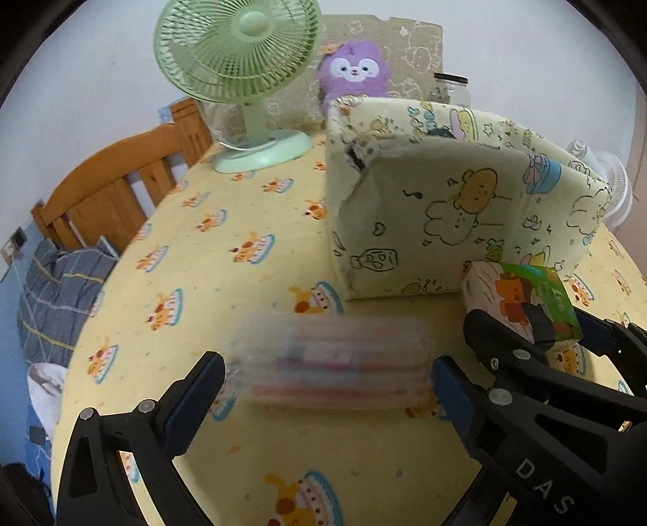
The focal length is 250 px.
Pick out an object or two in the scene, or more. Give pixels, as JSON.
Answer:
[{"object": "green desk fan", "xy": [239, 53]}]

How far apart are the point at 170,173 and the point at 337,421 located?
68.4cm

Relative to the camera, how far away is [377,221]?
100 mm

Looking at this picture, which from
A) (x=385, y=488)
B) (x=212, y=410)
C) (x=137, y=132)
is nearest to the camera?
(x=385, y=488)

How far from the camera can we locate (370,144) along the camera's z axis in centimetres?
7.6

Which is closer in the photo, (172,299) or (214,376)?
(214,376)

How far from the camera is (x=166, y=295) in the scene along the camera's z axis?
172 mm

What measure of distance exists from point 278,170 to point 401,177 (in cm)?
26.8

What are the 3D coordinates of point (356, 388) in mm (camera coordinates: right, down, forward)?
(15, 53, 117)

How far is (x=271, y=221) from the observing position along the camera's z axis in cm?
22.3

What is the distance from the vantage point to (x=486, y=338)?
89mm

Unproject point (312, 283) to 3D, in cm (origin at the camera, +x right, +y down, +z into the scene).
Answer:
(-0.9, 0.0, 16.7)

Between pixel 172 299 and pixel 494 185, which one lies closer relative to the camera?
pixel 494 185

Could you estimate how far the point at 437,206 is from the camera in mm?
95

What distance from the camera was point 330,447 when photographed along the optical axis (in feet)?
0.32

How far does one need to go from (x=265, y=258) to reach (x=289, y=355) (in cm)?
8.5

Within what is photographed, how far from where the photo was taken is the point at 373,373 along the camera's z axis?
0.12m

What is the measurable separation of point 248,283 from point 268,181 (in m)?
0.17
